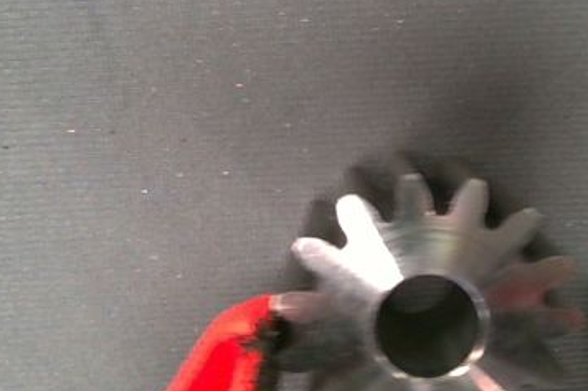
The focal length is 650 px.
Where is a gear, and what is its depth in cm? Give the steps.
Pixel: (431, 302)
Edges: (322, 353), (567, 279)
Size in pixels = sqrt((567 - 322)^2 + (353 - 279)^2) = 256 px
Real size ≈ 3.4 cm
Distance from the camera = focal length * real size / size in pixels = 650 * 3.4 / 256 = 8.6 cm
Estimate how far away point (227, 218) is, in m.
0.108
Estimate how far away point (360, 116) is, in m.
0.107
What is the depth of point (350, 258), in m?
0.083
